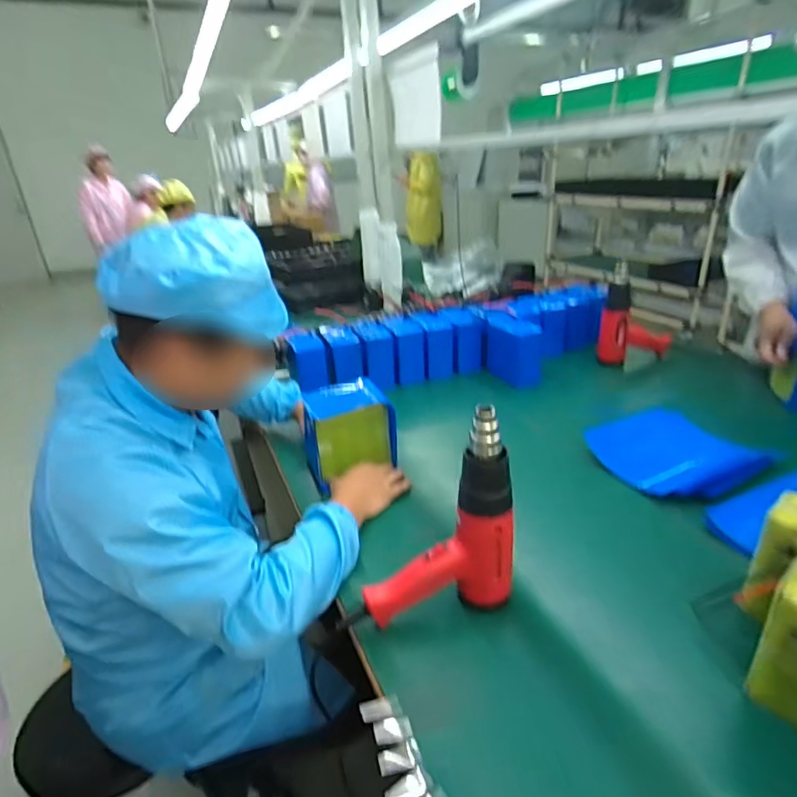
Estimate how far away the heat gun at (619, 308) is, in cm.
134.4
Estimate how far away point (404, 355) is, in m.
1.341
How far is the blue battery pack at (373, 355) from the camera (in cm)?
134.1
